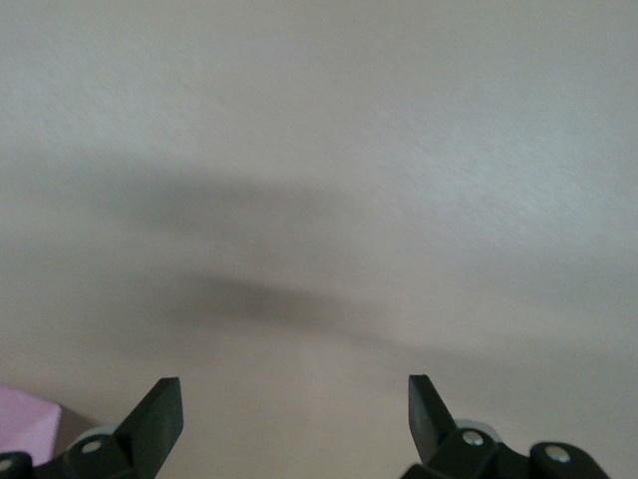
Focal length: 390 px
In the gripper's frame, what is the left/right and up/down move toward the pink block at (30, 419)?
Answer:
Go 0.205 m to the left and 0.086 m down.
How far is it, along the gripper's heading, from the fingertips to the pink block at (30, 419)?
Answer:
Approx. 0.113 m.
